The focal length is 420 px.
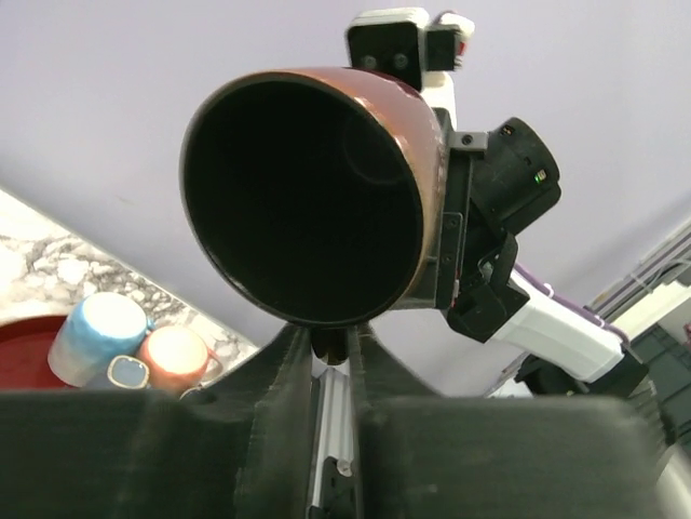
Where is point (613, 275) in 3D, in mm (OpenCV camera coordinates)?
(463, 18, 730)

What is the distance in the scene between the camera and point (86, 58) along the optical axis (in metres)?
0.616

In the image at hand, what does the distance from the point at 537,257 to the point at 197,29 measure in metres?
0.637

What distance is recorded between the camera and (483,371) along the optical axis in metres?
0.849

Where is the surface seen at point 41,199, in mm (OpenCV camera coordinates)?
(-518, -110, 706)

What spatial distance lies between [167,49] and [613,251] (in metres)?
0.776

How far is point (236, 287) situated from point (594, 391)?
470mm

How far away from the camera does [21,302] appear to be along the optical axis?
537 millimetres

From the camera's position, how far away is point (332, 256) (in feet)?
0.452

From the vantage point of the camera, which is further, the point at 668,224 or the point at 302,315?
the point at 668,224

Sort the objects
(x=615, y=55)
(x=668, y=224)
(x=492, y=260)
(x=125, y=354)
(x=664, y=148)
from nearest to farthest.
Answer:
(x=492, y=260) → (x=125, y=354) → (x=615, y=55) → (x=664, y=148) → (x=668, y=224)

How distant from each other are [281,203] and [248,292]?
1.44 inches

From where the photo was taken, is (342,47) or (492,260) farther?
(342,47)

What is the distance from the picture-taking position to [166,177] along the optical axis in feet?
2.268

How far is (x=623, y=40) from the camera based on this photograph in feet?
1.857

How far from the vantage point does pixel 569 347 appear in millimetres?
414

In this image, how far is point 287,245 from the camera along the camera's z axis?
0.440 ft

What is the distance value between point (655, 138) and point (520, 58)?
245mm

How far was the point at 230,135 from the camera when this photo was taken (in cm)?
11.0

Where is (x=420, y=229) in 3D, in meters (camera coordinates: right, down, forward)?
(0.016, -0.008, 0.095)

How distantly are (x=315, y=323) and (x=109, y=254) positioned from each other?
75.5 centimetres

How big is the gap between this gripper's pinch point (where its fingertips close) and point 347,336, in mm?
35

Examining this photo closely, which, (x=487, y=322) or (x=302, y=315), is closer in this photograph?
(x=302, y=315)

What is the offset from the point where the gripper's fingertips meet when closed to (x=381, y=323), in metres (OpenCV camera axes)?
(0.069, 0.093, 0.653)

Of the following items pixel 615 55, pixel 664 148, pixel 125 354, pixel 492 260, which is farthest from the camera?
pixel 664 148

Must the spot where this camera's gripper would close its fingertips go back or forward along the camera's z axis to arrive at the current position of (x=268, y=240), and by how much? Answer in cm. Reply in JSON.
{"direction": "back", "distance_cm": 1.9}

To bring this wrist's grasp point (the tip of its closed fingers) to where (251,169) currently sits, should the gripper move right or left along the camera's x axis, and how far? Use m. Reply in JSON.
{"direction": "left", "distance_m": 0.023}
